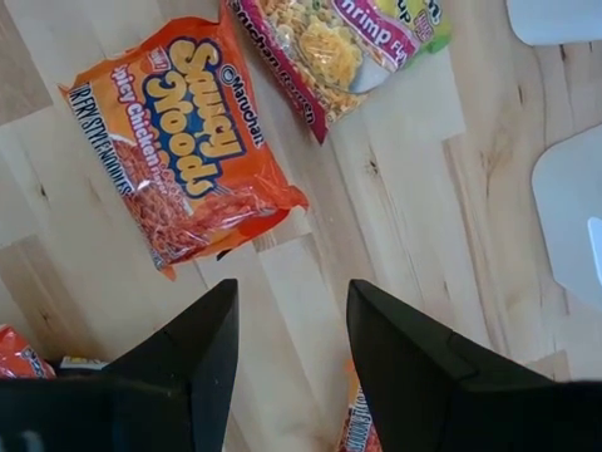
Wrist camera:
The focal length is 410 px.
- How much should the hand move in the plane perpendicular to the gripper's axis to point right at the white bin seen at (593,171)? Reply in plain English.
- Before approaching the white bin seen at (593,171), the arm must first move 199 millimetres to the right and 0 millimetres up.
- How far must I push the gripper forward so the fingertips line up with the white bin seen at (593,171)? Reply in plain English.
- Depth-wise, along the approach, the white bin seen at (593,171) lies in front of the fingers by 155 millimetres.
